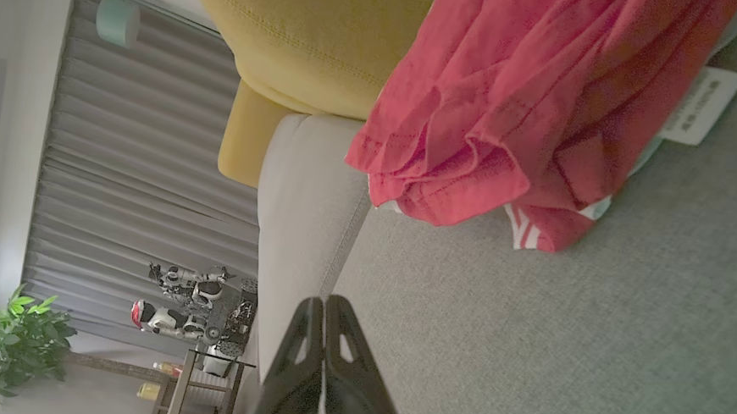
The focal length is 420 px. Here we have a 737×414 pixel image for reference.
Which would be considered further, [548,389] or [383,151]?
[383,151]

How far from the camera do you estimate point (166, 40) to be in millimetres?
3422

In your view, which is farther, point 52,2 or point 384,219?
point 52,2

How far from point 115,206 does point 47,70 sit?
114.8cm

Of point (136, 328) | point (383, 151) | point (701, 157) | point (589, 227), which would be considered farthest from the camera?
point (136, 328)

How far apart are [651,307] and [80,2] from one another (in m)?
4.19

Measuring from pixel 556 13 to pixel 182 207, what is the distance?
12.923 feet

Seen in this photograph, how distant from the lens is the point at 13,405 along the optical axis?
251.3 centimetres

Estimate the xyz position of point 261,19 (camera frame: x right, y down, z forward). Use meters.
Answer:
(-0.129, -0.222, 0.527)

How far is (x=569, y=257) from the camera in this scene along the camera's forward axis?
0.592 feet

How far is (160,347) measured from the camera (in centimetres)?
375.2

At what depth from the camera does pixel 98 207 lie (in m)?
3.50

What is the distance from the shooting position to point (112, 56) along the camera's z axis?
3347 millimetres

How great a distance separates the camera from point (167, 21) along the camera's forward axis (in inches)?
133.86

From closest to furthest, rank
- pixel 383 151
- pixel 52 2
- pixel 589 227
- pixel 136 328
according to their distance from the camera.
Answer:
pixel 589 227 < pixel 383 151 < pixel 52 2 < pixel 136 328

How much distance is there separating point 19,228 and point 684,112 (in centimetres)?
437.8

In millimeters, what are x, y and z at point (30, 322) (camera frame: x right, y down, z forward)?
(-2569, 856, 2798)

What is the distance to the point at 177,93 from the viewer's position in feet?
11.52

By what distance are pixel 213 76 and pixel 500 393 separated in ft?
12.51

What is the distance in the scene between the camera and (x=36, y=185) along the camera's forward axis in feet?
10.68

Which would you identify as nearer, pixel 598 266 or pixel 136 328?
pixel 598 266

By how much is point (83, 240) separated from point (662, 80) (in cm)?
430.4

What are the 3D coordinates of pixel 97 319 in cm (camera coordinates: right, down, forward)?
(-261.9, 106.5, 366.3)
